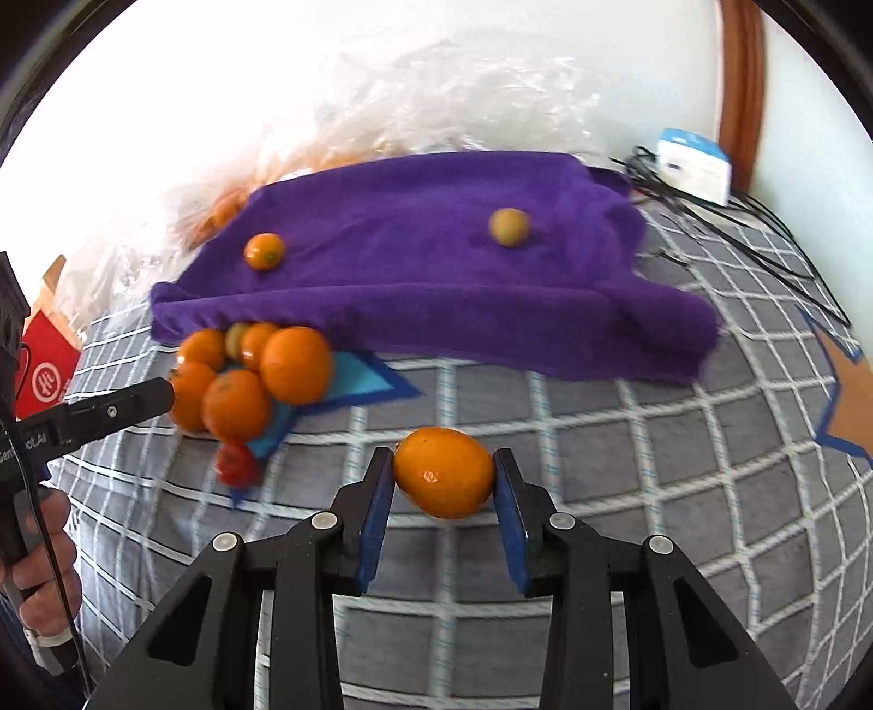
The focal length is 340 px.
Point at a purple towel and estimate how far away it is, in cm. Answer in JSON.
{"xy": [392, 262], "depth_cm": 21.8}
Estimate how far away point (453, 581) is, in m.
0.107
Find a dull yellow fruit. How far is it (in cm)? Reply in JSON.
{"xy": [507, 225], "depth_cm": 19.8}
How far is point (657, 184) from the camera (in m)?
0.262
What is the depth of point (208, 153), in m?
0.353
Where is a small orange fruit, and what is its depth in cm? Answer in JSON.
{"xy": [443, 469], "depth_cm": 10.2}
